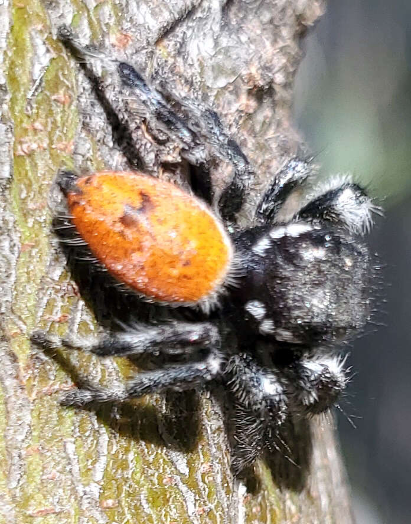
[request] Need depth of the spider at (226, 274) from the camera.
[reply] 3.4 centimetres
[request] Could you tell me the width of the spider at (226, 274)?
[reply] 1.3 centimetres
